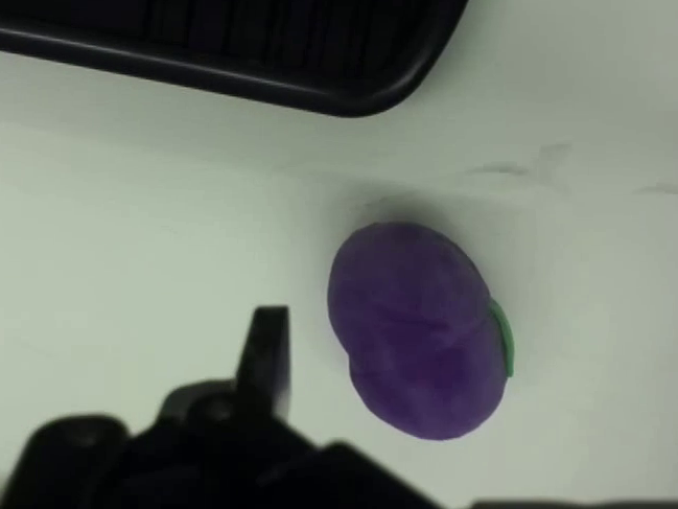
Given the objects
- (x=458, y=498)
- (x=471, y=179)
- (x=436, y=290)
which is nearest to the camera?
(x=436, y=290)

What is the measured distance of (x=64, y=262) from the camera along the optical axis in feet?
1.135

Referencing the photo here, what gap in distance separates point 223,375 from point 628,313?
184 millimetres

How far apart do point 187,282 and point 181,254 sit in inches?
0.51

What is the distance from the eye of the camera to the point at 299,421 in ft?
1.159

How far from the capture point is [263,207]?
0.339 m

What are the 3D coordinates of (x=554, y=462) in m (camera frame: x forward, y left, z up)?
(0.352, -0.098, -0.095)

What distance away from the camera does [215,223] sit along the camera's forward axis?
0.341 metres

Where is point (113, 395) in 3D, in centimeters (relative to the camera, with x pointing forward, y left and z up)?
(35.5, 10.4, -6.5)

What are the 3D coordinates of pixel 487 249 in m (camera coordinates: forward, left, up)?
(0.338, -0.065, 0.002)

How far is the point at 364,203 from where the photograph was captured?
13.26 inches

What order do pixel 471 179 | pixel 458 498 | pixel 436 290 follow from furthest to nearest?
pixel 458 498
pixel 471 179
pixel 436 290

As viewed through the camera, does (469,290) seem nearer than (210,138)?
Yes

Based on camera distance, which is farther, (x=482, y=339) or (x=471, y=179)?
(x=471, y=179)

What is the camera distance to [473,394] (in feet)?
0.924

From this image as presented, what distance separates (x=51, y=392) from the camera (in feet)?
1.166

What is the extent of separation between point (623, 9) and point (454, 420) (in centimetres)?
18.5

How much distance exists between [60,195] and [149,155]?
0.045 m

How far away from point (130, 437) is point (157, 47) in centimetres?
22.6

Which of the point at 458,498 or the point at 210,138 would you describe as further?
the point at 458,498

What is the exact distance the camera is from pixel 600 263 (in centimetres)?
33.7

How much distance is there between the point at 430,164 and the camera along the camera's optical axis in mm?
333

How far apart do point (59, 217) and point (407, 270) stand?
16.3 cm
